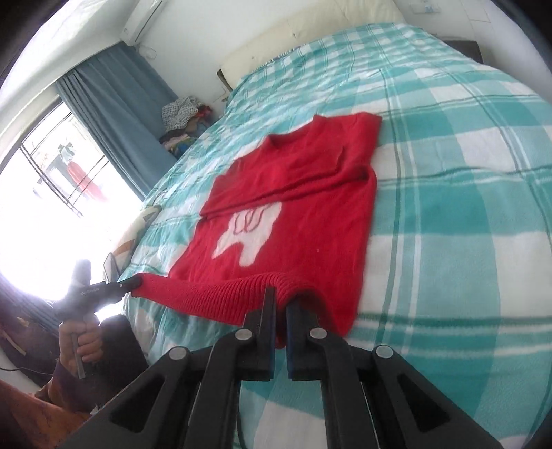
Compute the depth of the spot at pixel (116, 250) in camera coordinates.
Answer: roughly 0.64 meters
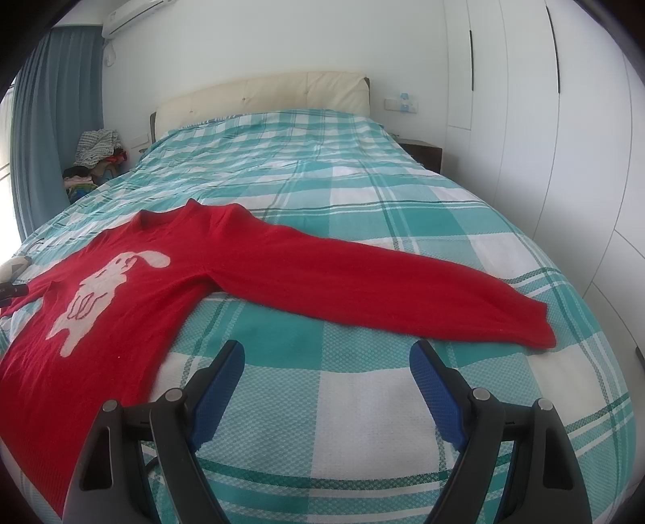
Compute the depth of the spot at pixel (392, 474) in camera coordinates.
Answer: roughly 0.10 meters
